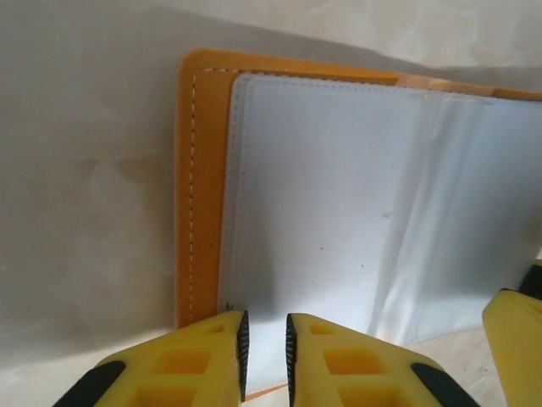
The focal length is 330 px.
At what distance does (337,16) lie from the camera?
3.24 inches

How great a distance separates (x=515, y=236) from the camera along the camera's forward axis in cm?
12.7

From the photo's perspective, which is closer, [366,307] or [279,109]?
[279,109]

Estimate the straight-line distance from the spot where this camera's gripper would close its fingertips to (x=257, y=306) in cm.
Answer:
0.7

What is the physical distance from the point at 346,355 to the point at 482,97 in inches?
3.27

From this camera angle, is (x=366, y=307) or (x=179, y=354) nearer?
(x=179, y=354)

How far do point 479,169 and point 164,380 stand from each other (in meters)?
0.11

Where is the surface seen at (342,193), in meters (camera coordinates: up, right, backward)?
(0.003, 0.021, -0.091)

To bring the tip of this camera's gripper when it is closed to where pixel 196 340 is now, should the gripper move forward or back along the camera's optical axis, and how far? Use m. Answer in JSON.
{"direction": "back", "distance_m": 0.021}

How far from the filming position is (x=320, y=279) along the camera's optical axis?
100mm

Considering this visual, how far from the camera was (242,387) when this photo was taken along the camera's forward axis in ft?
0.29

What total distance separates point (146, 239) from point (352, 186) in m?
0.06

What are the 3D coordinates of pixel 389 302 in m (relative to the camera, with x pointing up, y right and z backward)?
(-0.034, 0.045, -0.119)

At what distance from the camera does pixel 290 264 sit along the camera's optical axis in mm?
93

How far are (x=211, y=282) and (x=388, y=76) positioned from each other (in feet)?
0.23

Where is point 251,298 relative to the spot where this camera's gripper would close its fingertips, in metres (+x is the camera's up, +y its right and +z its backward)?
(0.008, -0.005, 0.000)

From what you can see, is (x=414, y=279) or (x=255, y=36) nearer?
(x=255, y=36)

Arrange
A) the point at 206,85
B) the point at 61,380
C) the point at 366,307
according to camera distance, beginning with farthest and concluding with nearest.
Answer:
the point at 366,307, the point at 61,380, the point at 206,85

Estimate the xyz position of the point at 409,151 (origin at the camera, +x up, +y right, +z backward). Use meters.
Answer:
(0.016, 0.041, -0.095)

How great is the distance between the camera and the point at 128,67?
0.07m

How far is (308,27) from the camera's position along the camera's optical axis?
8.0cm

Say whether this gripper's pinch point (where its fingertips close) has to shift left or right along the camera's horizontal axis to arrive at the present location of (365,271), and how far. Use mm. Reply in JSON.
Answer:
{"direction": "right", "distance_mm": 31}

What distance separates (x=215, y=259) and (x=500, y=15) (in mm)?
116

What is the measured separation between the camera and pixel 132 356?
0.213 ft

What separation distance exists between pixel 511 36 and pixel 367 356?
11.5 cm

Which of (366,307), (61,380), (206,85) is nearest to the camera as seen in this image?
(206,85)

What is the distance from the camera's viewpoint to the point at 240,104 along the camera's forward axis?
7.2cm
